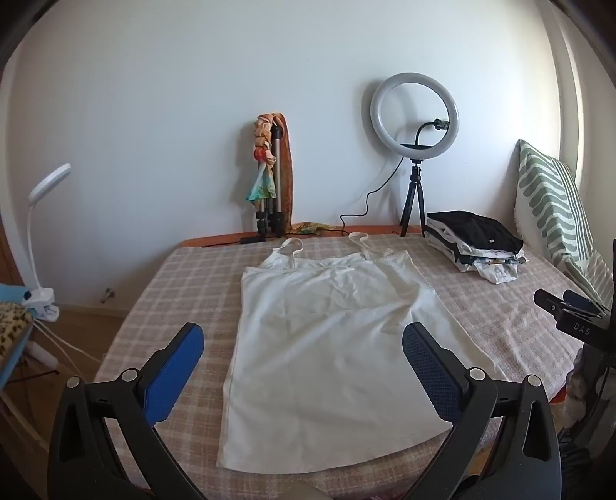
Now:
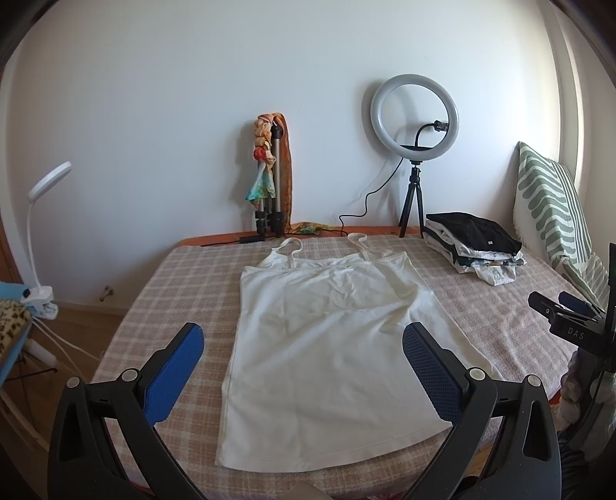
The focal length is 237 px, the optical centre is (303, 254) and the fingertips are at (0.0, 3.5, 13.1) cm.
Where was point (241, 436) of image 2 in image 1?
[242, 438]
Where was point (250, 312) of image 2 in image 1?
[251, 313]
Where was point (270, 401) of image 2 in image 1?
[271, 402]
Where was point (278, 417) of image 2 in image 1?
[279, 418]
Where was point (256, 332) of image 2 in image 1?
[257, 333]
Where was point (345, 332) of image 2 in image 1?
[347, 333]
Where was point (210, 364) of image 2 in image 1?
[211, 365]
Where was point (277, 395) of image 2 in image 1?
[278, 397]
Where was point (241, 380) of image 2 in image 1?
[242, 382]
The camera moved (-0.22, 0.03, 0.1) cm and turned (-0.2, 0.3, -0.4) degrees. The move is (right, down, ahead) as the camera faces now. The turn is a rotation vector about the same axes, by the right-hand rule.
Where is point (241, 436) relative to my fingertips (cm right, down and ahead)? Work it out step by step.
Match in image 1: (242, 438)
Lens distortion: too large to triangulate
Depth by eye ≈ 19.4 cm
Right of the camera ≈ -6.8 cm
Down from the camera ≈ 19.8 cm
Offset = (right, down, depth) − fingertips = (-6.8, 19.8, 19.4) − (0.0, 3.5, 13.1) = (-6.8, 16.3, 6.3) cm
Between the fingers? no
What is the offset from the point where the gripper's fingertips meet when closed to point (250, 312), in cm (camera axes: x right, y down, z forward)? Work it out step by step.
Match in image 1: (251, 313)
Lens distortion: small
Corrected for the turn = (251, 313) rotated by (0.2, -0.3, 0.4) degrees = (249, 312)
Parallax in x = 249 − 250 = -1 px, too small to triangulate
Depth by eye ≈ 37.3 cm
Right of the camera ≈ -8.8 cm
Down from the camera ≈ 9.4 cm
Offset = (right, down, depth) − fingertips = (-8.8, 9.4, 37.3) − (0.0, 3.5, 13.1) = (-8.8, 5.9, 24.2) cm
Between the fingers? no
